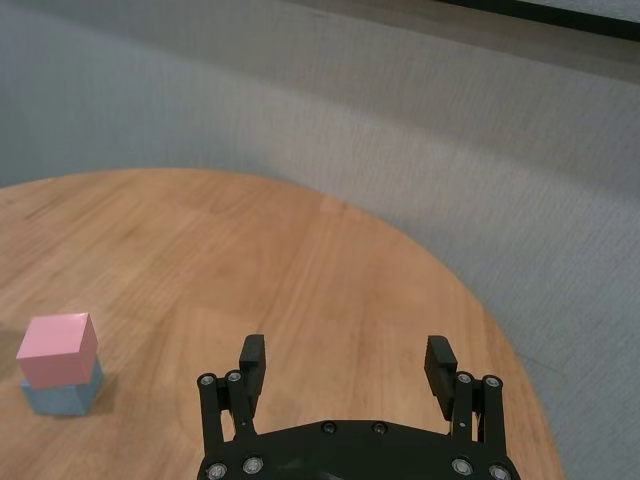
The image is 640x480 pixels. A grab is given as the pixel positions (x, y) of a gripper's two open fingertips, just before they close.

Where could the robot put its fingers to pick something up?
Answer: [[5, 374], [115, 362]]

